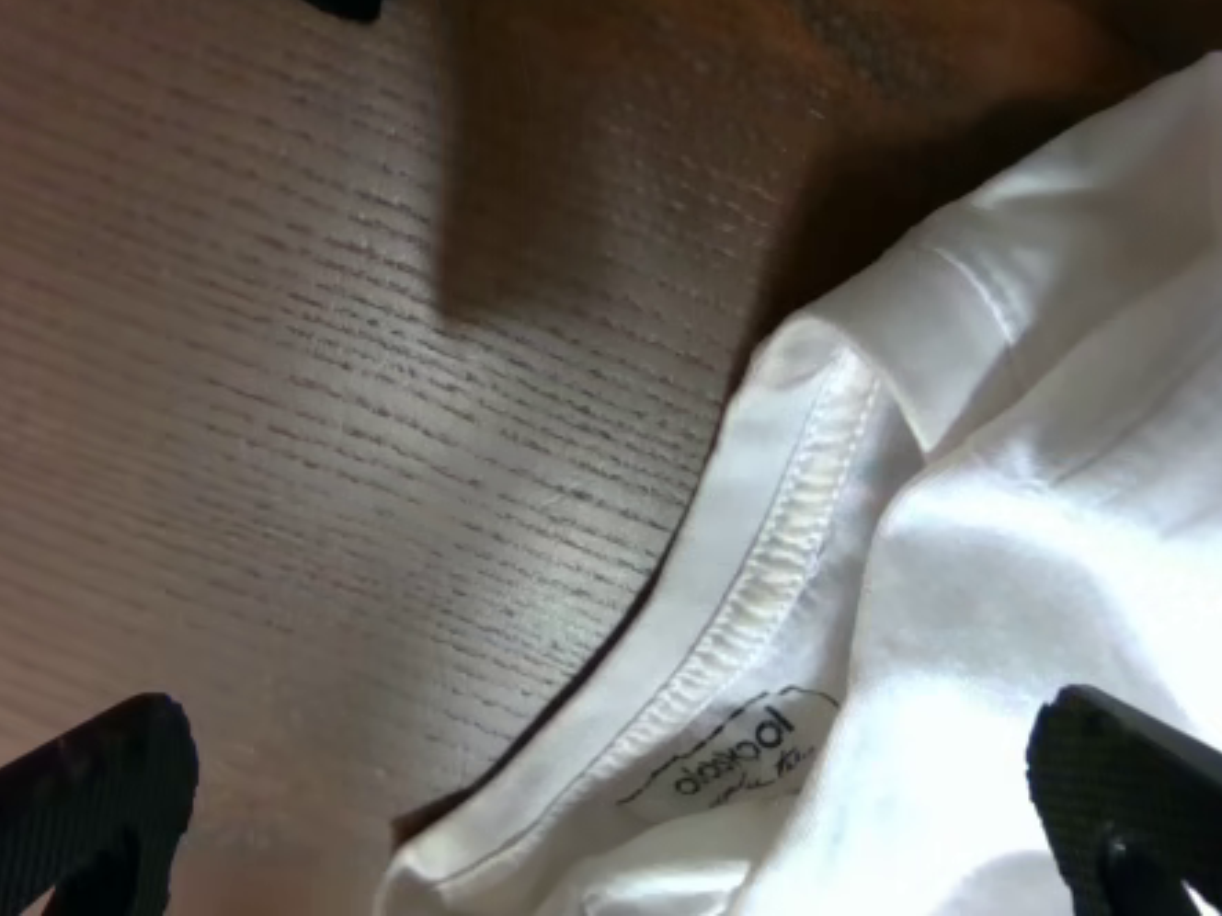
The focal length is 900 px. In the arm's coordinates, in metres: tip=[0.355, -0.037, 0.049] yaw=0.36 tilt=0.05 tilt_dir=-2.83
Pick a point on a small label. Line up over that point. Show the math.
Small label: at (751, 760)
Where the gripper would land: (626, 466)
Error right in the image ≈ 0.025 m
Error up in the image ≈ -0.061 m
Image right, in the arm's axes = (cos(yaw), sin(yaw)) = (cos(0.36), sin(0.36)) = (0.936, 0.352)
Image up, in the arm's axes = (-sin(yaw), cos(yaw)) = (-0.352, 0.936)
Move = error right × image right + error up × image up = 0.025 × (0.936, 0.352) + (-0.061) × (-0.352, 0.936) = (0.045, -0.048) m
New position = tip + move = (0.355, -0.037) + (0.045, -0.048) = (0.400, -0.085) m
Distance to move = √(0.045² + (-0.048)²) = 0.066 m
Lined up to begin with (within 0.02 m)? 0.066 ≥ 0.02, so no
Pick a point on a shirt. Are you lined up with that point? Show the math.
Shirt: at (1099, 464)
Where the gripper would land: (626, 466)
Error right in the image ≈ 0.059 m
Error up in the image ≈ 0.020 m
Image right, in the arm's axes = (cos(yaw), sin(yaw)) = (cos(0.36), sin(0.36)) = (0.936, 0.352)
Image up, in the arm's axes = (-sin(yaw), cos(yaw)) = (-0.352, 0.936)
Move = error right × image right + error up × image up = 0.059 × (0.936, 0.352) + 0.020 × (-0.352, 0.936) = (0.048, 0.039) m
New position = tip + move = (0.355, -0.037) + (0.048, 0.039) = (0.403, 0.002) m
Distance to move = √(0.048² + 0.039²) = 0.062 m
Lined up (within 0.02 m)? 0.062 ≥ 0.02, so no
